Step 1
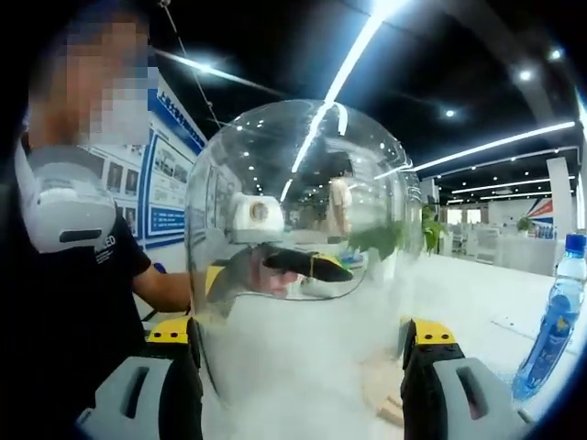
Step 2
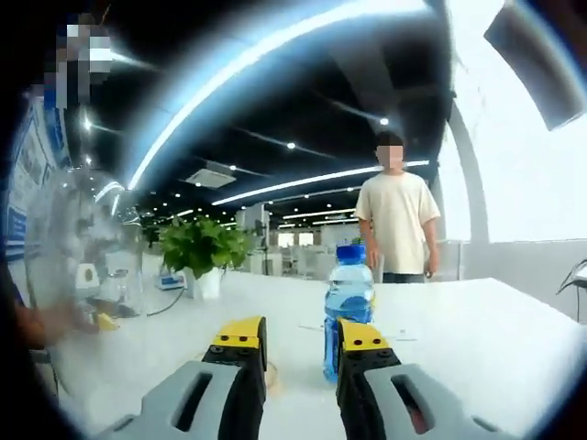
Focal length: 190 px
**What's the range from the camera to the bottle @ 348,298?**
approx. 0.22 m

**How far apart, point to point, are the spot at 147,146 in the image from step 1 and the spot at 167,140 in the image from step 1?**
approx. 0.45 m

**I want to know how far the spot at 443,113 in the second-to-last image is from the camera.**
approx. 2.13 m

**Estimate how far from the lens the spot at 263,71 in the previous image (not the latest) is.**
approx. 1.99 m

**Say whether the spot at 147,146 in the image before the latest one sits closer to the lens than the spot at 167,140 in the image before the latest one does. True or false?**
true

